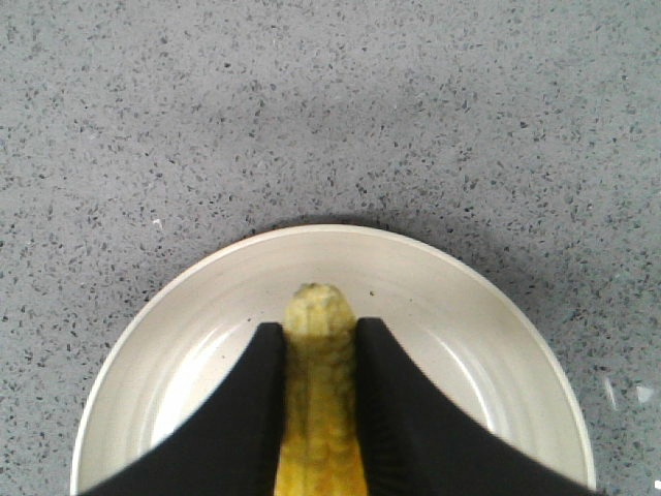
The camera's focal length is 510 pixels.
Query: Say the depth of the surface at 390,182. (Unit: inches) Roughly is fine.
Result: It's about 9 inches away.
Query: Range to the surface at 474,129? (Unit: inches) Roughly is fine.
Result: 9 inches, roughly.
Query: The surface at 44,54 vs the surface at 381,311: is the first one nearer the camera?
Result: no
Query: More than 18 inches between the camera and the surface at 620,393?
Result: no
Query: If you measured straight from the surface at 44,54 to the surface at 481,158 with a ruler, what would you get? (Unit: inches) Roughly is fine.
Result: Roughly 9 inches.
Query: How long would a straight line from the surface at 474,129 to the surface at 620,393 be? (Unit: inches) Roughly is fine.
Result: The distance is about 5 inches.
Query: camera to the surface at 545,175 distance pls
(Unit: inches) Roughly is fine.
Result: About 9 inches.
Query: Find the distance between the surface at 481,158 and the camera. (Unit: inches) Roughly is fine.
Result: Roughly 9 inches from the viewpoint.
